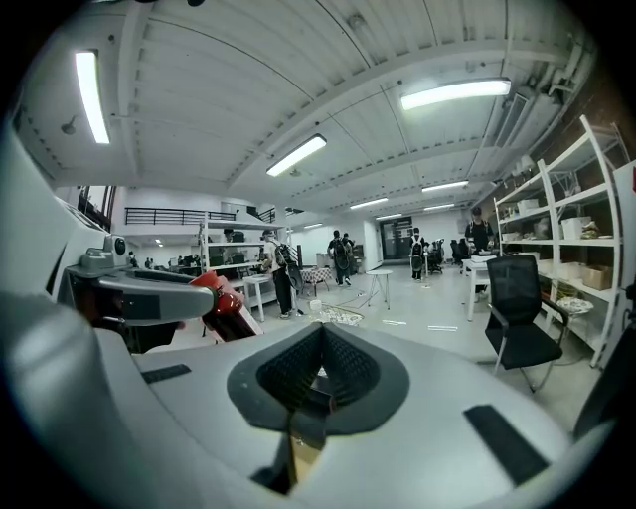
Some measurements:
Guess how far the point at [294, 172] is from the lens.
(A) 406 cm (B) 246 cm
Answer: B
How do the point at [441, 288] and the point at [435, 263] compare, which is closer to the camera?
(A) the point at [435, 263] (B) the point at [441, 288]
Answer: B
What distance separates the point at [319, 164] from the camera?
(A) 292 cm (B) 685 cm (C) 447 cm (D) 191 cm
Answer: A
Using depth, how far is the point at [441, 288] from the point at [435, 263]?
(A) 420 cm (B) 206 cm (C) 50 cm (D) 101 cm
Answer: B
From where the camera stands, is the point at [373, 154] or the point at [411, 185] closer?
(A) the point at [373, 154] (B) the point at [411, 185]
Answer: A
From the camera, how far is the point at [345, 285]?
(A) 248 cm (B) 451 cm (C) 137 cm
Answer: B
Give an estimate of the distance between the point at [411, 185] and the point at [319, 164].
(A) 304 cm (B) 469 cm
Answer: A
